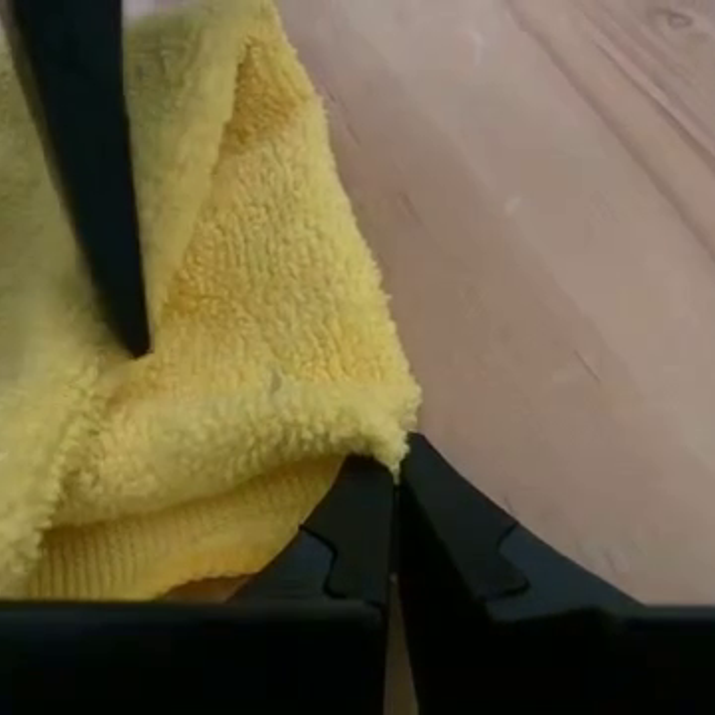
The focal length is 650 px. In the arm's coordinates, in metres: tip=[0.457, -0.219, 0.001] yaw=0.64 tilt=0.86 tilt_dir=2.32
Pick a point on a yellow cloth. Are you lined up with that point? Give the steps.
Yellow cloth: at (116, 477)
Spot straight below the gripper: (393, 477)
Offset right in the picture ≈ -0.042 m
Offset up in the picture ≈ -0.003 m
Picture right, in the arm's axes = (cos(yaw), sin(yaw)) = (cos(0.64), sin(0.64)) = (0.802, 0.597)
Picture up, in the arm's axes = (-sin(yaw), cos(yaw)) = (-0.597, 0.802)
Move = offset right × picture right + offset up × picture up = -0.042 × (0.802, 0.597) + (-0.003) × (-0.597, 0.802) = (-0.032, -0.027) m
Goal = tip + move = (0.457, -0.219) + (-0.032, -0.027) = (0.425, -0.246) m
Length of the move = √((-0.032)² + (-0.027)²) = 0.042 m
Lined up (within 0.02 m)? 0.042 ≥ 0.02, so no
